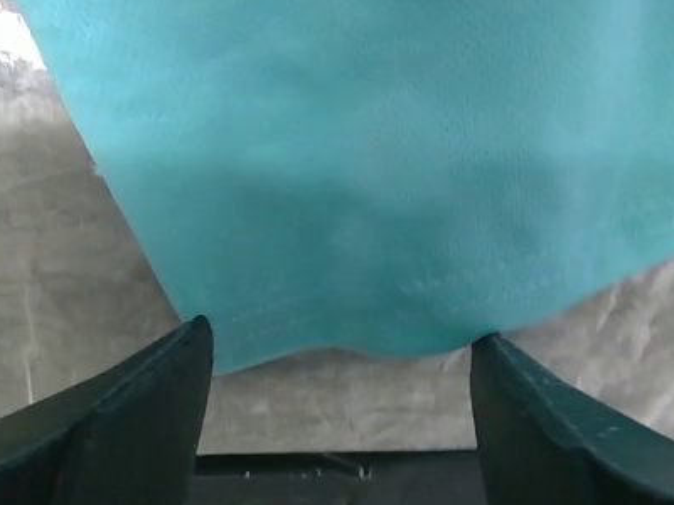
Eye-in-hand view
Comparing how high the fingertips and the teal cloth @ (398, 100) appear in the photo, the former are lower.
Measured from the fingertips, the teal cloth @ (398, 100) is 5 cm away.
